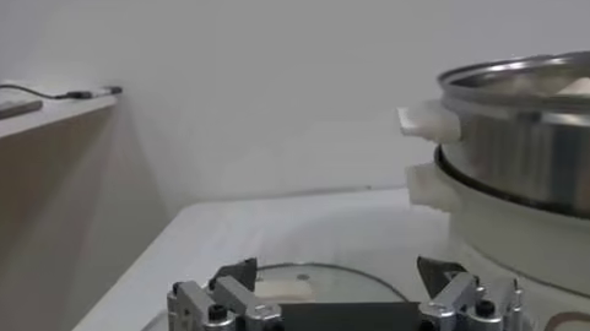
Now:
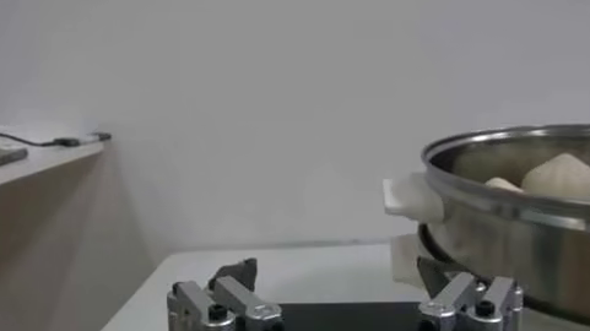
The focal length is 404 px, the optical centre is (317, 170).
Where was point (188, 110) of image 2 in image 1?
[197, 60]
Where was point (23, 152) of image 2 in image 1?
[38, 103]
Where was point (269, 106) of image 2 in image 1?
[278, 52]
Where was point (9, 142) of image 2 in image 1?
[23, 94]
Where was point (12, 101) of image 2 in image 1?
[22, 56]
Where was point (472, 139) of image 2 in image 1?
[489, 68]
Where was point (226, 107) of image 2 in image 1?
[235, 55]
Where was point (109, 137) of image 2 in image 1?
[121, 91]
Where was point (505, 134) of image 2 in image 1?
[523, 63]
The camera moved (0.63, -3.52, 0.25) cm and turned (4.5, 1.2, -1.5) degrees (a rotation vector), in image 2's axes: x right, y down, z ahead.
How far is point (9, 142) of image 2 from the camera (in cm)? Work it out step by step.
Same point in image 1: (23, 94)
Lens distortion: small
Without the rotation = (23, 94) rotated by (-4.5, -1.2, 1.5) degrees = (15, 118)
Shift in y = 118 - 142 = -24 px
Pixels from centre = 118 - 170 = -52 px
Depth = (focal length * move down - pixels from centre * move ahead) / shift = (404 * (-3.52) - (-52) * 0.25) / (-24) = (-1422.08 - (-13)) / (-24) = -1409.08 / (-24) = 58.7 cm
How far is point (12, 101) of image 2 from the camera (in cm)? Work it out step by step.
Same point in image 1: (22, 56)
Lens distortion: small
Without the rotation = (22, 56) rotated by (-4.5, -1.2, 1.5) degrees = (18, 80)
Shift in y = 80 - 101 = -21 px
Pixels from centre = 80 - 170 = -90 px
Depth = (focal length * move down - pixels from centre * move ahead) / shift = (404 * (-3.52) - (-90) * 0.25) / (-21) = (-1422.08 - (-22.5)) / (-21) = -1399.58 / (-21) = 66.6 cm
